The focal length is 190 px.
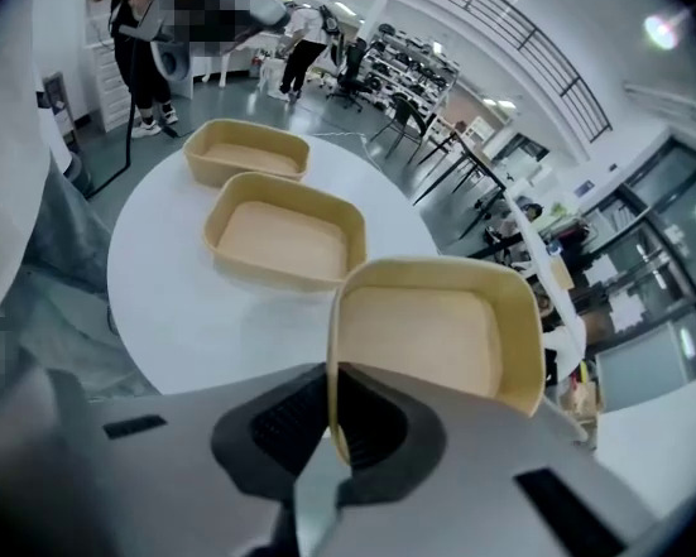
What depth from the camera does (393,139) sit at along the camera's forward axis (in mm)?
2579

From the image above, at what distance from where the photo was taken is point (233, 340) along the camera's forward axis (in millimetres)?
161

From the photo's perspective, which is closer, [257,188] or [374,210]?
[257,188]

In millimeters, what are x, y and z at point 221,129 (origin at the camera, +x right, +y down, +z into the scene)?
(-198, -234, 214)

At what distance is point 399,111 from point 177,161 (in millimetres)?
2436

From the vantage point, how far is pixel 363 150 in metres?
1.902

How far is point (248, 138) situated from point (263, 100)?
253.2cm

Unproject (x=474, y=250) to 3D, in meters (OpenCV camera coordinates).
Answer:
(1.471, -0.306, 1.994)

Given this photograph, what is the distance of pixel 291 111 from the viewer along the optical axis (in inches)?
67.99

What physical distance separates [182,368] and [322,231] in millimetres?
221

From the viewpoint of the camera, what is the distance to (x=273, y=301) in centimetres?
19.1

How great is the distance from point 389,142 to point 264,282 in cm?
311.3

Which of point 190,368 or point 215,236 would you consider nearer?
point 190,368

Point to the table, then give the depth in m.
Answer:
(185,307), 0.153 m

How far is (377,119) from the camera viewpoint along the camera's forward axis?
285.1cm

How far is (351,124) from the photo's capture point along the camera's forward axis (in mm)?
2206

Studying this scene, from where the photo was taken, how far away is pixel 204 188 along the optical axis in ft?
0.675

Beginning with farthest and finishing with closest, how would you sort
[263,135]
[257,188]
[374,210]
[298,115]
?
[298,115]
[374,210]
[263,135]
[257,188]
